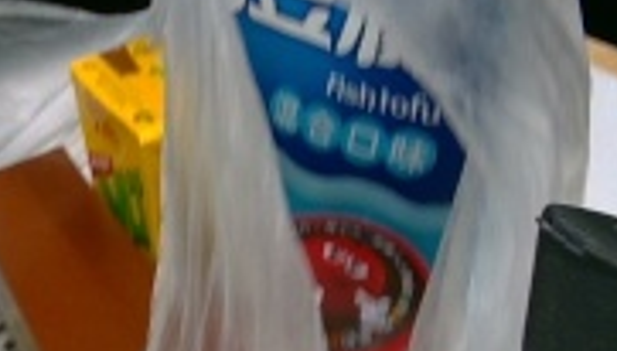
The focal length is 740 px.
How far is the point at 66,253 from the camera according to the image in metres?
0.26

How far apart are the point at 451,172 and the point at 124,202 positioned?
0.389 ft

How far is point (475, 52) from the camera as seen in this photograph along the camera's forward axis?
0.20 meters

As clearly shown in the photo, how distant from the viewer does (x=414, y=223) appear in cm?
24.0

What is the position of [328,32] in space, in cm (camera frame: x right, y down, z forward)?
(0.5, -4.4, 23.2)

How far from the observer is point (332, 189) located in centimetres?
25.1

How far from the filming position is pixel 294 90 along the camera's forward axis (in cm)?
24.7

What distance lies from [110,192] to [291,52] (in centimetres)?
9.1

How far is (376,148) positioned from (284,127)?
0.117 ft

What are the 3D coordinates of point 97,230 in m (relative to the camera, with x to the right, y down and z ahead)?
(-0.080, 0.021, 0.272)

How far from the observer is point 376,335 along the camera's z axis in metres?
0.21

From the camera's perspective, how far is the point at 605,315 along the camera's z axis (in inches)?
3.44

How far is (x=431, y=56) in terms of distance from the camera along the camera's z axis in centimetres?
20.0

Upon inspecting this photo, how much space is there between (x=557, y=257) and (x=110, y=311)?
0.18 m

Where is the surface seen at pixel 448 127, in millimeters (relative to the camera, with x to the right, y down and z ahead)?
(38, -13, 218)

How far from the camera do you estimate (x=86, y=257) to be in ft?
0.85

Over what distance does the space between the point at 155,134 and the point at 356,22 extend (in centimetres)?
7.1
